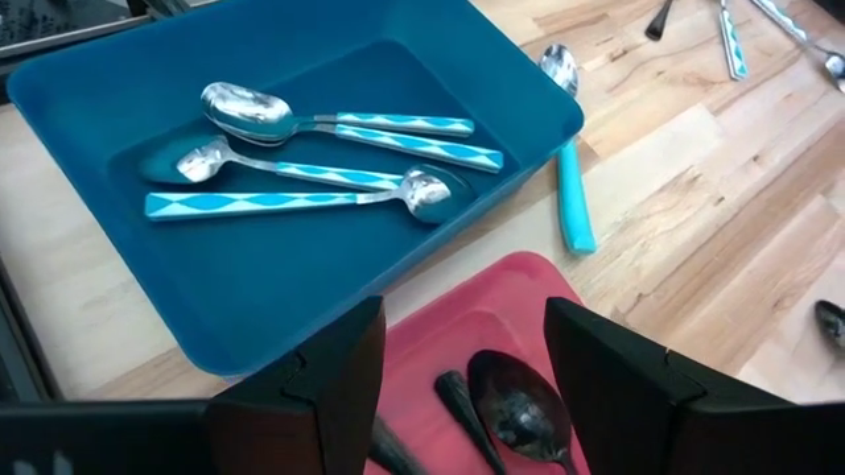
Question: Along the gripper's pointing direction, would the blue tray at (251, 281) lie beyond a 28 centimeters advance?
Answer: No

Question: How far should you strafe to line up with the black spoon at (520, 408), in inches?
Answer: 1.6 inches to the right

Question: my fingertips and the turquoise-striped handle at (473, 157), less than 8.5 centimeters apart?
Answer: No

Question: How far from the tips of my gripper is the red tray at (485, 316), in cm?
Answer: 16.5 centimeters

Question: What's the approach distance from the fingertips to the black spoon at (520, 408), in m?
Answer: 0.094 meters

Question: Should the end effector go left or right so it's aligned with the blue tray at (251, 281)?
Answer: Left

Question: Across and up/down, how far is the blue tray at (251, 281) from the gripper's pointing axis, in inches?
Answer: 4.4 inches to the left / 2.0 inches down

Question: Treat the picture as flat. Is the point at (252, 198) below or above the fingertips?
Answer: Above

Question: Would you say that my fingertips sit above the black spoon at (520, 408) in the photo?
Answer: Yes

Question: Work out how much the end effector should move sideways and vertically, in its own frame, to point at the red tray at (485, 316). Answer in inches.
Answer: 1.0 inches to the right / 3.2 inches down

